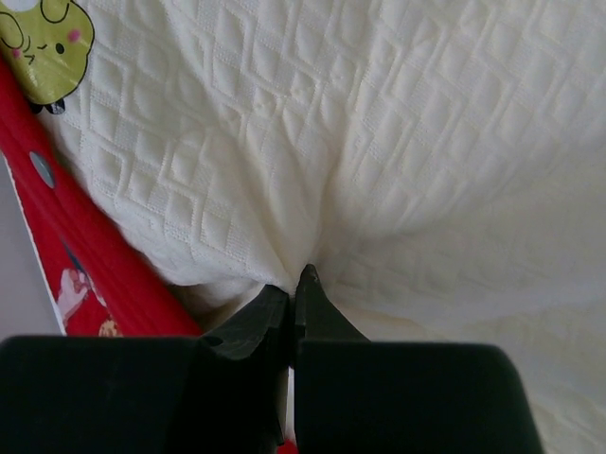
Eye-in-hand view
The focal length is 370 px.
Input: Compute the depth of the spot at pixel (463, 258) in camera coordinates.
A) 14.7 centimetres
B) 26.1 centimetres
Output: A
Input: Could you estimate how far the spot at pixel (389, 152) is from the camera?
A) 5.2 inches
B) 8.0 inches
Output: A
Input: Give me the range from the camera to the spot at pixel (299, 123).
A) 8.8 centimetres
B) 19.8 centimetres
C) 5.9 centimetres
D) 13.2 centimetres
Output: D
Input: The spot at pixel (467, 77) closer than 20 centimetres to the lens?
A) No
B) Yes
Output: B
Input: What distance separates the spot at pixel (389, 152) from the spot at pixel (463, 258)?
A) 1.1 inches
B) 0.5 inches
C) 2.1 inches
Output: C
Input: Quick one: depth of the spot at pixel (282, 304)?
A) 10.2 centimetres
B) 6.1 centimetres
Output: A
